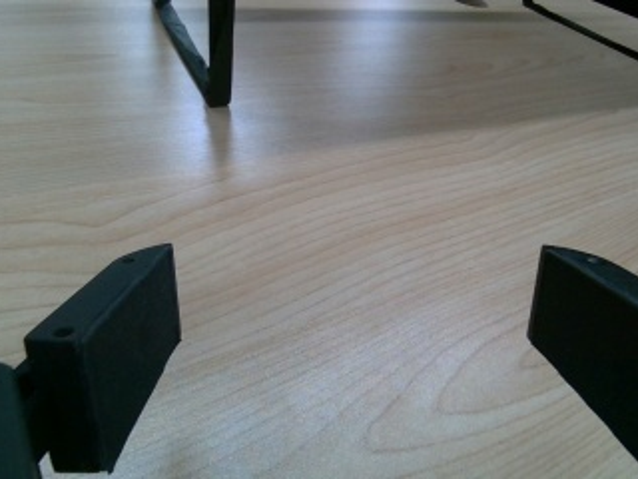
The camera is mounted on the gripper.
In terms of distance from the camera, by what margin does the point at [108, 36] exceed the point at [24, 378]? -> Approximately 29 cm.
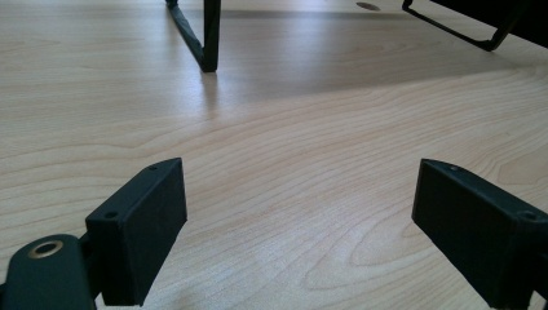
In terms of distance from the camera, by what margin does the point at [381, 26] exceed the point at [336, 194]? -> Approximately 32 cm.
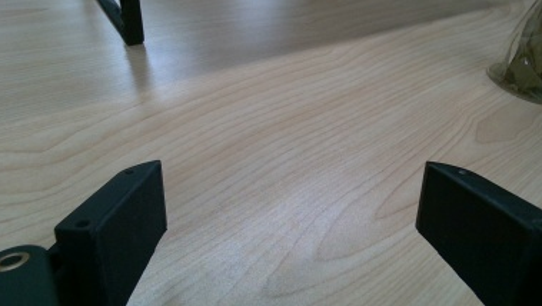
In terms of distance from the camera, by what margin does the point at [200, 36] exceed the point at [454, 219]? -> Approximately 21 cm.
